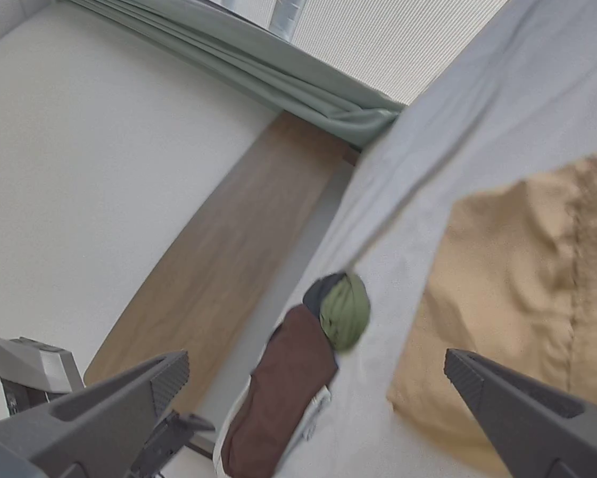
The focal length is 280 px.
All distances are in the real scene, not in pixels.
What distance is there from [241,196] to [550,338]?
110.6 centimetres

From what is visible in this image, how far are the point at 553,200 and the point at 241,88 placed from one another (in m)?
1.465

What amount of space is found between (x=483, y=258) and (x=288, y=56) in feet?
3.918

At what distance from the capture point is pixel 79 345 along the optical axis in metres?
0.800

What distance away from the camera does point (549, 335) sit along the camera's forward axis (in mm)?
113

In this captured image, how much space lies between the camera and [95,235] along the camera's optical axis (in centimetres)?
94.3

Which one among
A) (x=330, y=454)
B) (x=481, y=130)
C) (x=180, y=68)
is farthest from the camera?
(x=180, y=68)

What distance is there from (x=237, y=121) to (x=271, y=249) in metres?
0.673

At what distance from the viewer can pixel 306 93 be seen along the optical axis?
1.152 m

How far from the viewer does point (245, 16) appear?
3.529 ft

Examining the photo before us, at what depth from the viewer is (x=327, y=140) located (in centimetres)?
133.4

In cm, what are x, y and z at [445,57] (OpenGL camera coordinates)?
(56.6, 69.7, -84.9)

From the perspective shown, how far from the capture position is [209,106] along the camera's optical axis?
1258mm

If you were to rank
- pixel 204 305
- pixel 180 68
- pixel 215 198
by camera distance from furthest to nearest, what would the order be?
pixel 180 68 → pixel 215 198 → pixel 204 305

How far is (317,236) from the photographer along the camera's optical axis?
3.823ft

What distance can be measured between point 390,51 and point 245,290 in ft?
3.606

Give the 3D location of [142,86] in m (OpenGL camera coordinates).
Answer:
(-0.825, 0.771, -1.202)

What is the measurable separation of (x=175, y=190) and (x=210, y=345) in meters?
0.623

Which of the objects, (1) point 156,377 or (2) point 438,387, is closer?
(1) point 156,377

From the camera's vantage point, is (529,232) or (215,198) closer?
(529,232)

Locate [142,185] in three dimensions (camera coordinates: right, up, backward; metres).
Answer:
(-0.652, 0.213, -1.056)

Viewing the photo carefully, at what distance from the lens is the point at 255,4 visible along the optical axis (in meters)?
1.006
